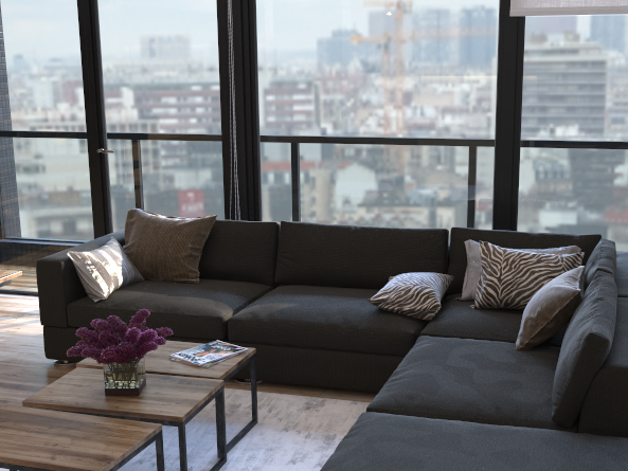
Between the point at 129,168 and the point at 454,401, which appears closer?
the point at 454,401

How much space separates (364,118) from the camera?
557 cm

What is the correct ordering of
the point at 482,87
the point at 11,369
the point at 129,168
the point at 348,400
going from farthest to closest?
the point at 129,168 > the point at 482,87 > the point at 11,369 > the point at 348,400

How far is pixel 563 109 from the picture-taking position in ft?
17.1

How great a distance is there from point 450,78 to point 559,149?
0.73 meters

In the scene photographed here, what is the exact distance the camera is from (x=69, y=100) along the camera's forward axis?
614cm

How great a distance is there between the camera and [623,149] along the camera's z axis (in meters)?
5.15

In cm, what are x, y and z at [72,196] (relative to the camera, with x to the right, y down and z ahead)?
(-160, -26, 627)

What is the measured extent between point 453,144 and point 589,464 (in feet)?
9.39

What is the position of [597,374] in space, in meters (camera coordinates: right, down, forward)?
(0.96, 0.47, 3.14)

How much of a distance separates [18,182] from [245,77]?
1805mm

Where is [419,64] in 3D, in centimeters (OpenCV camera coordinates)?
(61, -98, 541)

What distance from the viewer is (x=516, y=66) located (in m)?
5.23

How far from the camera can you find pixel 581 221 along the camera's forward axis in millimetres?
5283

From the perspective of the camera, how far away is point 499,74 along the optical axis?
5.26 meters

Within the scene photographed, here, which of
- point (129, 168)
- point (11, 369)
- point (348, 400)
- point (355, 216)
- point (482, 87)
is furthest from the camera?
point (129, 168)

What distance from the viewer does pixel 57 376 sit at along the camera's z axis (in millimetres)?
4848

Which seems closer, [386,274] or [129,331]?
[129,331]

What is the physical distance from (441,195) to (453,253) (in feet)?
2.10

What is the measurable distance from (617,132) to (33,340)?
11.5ft

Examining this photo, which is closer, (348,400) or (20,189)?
(348,400)

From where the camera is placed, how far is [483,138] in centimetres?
537

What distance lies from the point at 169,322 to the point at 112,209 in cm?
172
